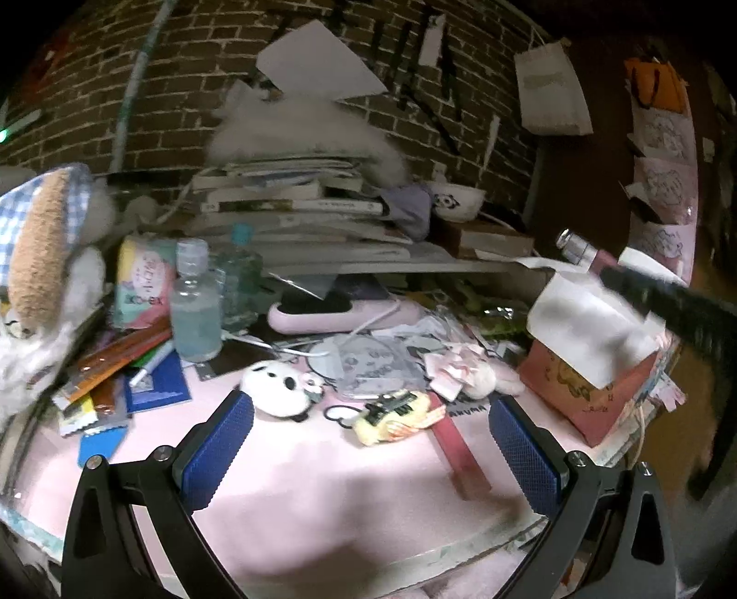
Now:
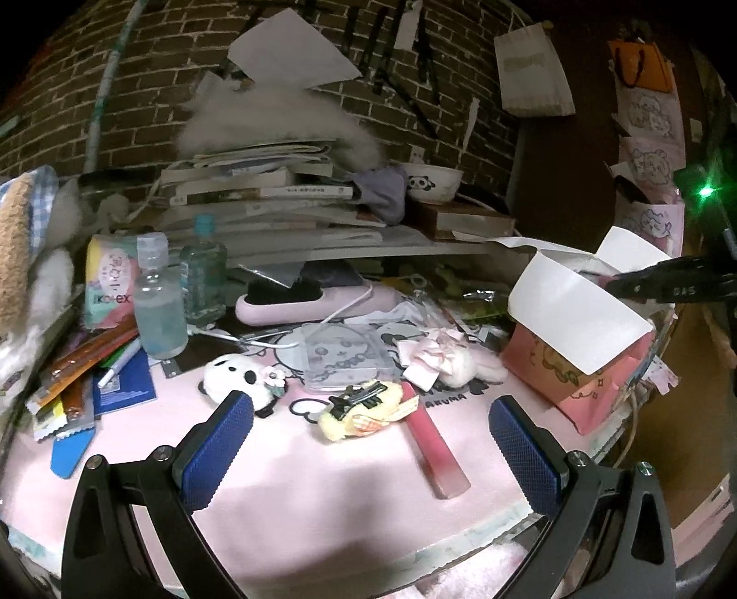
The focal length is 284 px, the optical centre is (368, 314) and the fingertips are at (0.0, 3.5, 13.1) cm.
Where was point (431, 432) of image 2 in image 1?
[456, 439]
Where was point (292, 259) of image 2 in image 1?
[323, 271]
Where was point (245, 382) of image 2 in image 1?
[285, 388]
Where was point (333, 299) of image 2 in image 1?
[361, 311]
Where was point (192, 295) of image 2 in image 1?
[227, 301]
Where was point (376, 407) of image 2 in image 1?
[407, 414]
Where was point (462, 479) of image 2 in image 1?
[483, 482]
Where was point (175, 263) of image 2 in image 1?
[211, 269]
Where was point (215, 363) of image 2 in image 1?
[253, 368]
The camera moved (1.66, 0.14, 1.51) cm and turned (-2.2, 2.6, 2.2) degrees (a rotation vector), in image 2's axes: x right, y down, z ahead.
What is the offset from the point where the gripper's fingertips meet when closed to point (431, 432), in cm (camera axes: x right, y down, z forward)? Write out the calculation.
Match in image 1: (456, 439)
Lens distortion: too large to triangulate
Depth ≈ 17.9 cm
Right of the camera ≈ 4.4 cm
Down from the camera ≈ 8.1 cm
From the fingertips = (right, down, depth) − fingertips = (4.4, 8.1, 17.9) − (0.0, 3.5, 13.1) = (4.4, 4.6, 4.8) cm
Would closing now pinch that exact spot? no
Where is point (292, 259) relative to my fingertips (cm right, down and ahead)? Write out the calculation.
Match in image 1: (323, 271)
Lens distortion: too large to triangulate
Depth ≈ 30.0 cm
Right of the camera ≈ -8.3 cm
Down from the camera ≈ -6.0 cm
From the fingertips = (right, down, depth) − fingertips = (-8.3, -6.0, 30.0) − (0.0, 3.5, 13.1) = (-8.3, -9.5, 16.9) cm
Would closing now pinch that exact spot? no
